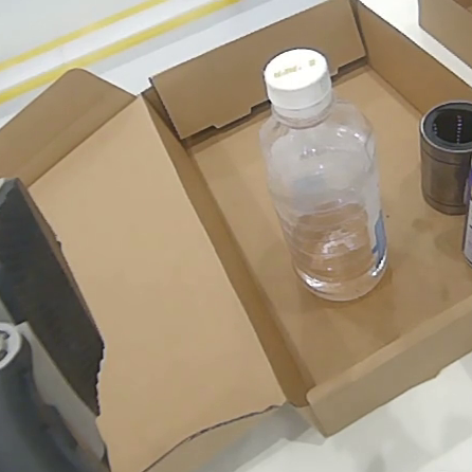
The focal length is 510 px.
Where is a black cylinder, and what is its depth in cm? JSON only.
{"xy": [452, 128], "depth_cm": 36.4}
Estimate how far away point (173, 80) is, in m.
0.455
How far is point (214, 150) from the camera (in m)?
0.476
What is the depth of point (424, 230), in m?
0.378
